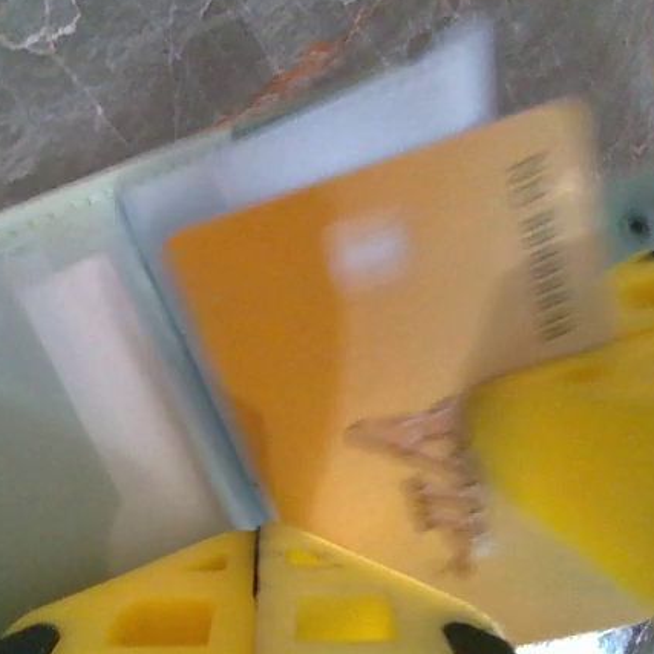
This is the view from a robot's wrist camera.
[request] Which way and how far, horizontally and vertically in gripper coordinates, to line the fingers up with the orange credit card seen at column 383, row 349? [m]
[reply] Right 0.017 m / up 0.033 m.
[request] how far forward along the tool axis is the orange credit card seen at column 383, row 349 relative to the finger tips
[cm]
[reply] 0.8 cm.
